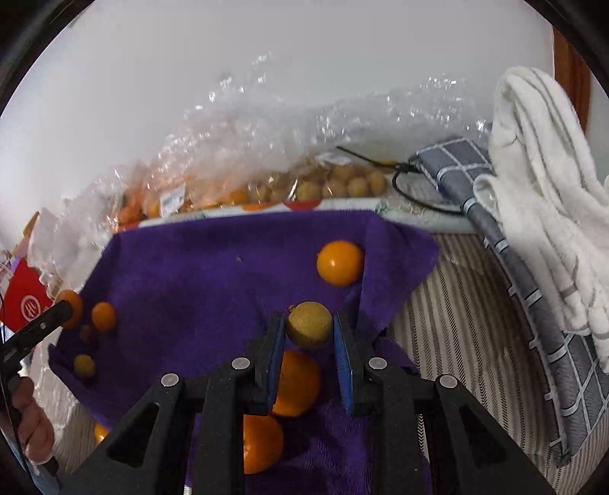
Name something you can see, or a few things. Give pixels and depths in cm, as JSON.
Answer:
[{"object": "small brownish-green fruit", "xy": [309, 323], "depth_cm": 10.8}]

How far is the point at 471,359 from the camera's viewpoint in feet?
0.39

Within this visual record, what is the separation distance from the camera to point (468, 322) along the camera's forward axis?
0.451 feet

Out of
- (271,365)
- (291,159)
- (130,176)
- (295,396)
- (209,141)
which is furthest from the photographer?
(130,176)

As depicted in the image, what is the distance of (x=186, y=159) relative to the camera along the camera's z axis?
10.55 inches

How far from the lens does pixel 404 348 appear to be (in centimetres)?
13.7

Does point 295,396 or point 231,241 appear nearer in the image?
point 295,396

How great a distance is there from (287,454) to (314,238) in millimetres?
155

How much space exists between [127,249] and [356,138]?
297mm

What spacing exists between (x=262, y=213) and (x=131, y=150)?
1.123ft

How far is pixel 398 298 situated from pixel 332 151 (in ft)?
0.60

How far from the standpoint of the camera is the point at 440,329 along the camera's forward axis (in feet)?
0.46

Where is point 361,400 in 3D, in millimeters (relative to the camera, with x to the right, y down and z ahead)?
(17, 45, 63)

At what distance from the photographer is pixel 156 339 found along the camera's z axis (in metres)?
0.16

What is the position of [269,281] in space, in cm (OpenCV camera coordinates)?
(-3.1, 1.8, 18.6)

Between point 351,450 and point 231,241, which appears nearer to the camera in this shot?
point 351,450

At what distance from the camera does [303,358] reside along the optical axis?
117 millimetres

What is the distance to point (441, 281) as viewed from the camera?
16.5 cm
